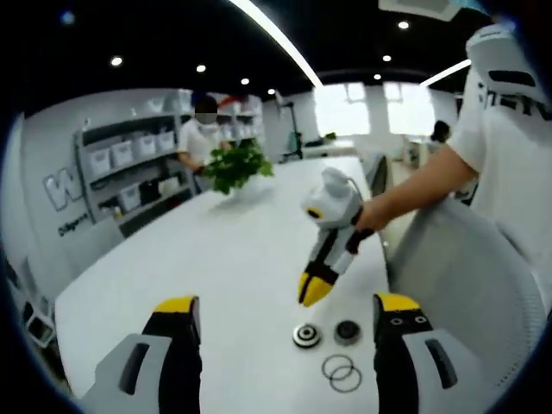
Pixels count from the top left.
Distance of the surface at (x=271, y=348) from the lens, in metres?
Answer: Somewhere near 0.233 metres.
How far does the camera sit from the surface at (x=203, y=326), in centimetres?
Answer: It's roughly 28.0 centimetres from the lens.
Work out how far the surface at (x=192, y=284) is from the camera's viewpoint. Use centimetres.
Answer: 40.1 centimetres, roughly.
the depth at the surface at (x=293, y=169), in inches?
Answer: Somewhere near 60.9 inches.
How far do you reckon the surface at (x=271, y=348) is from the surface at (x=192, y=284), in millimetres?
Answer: Roughly 270 millimetres in a straight line.
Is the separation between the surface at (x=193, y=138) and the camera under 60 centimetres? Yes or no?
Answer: no
